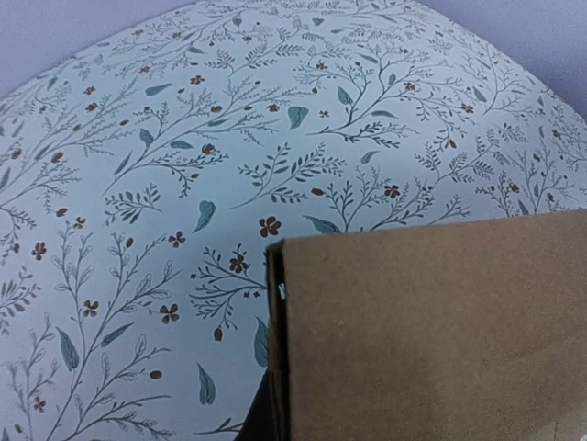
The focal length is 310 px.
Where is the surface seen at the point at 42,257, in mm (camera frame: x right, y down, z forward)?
(-204, 34, 201)

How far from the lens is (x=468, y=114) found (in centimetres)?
31.1

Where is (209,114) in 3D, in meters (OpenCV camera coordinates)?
(-0.078, -0.098, 0.285)

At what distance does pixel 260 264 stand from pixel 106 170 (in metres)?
0.167

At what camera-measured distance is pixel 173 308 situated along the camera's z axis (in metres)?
0.192

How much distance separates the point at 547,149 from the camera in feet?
0.979

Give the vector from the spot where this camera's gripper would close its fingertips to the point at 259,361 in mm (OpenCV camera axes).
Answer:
(-20, 37, 85)

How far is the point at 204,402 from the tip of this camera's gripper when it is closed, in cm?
10.7

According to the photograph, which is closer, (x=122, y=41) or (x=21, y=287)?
(x=21, y=287)

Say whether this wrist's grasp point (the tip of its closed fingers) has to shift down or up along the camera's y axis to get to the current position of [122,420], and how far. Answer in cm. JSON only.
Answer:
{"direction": "down", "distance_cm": 7.7}

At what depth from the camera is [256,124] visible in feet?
0.916

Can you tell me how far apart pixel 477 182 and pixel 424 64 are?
0.197 m

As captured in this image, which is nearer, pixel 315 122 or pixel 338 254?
pixel 338 254

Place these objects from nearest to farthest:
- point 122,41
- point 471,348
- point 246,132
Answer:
point 471,348 < point 246,132 < point 122,41

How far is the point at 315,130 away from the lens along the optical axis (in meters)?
0.278

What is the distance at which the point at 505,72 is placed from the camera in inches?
15.17

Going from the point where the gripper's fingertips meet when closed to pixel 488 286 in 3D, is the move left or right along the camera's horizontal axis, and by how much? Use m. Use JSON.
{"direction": "right", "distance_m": 0.042}

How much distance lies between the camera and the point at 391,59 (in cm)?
35.8

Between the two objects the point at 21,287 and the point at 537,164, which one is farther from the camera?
the point at 537,164

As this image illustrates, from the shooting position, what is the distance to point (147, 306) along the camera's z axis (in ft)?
0.626

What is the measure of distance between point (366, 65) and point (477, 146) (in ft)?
0.532

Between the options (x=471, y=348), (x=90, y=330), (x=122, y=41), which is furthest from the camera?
(x=122, y=41)

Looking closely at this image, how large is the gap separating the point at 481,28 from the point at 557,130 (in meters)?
0.276

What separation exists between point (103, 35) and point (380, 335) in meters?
0.547

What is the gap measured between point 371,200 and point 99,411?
0.252m

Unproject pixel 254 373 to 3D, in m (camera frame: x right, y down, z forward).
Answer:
(-0.022, 0.096, 0.174)

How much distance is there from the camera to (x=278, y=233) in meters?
0.224
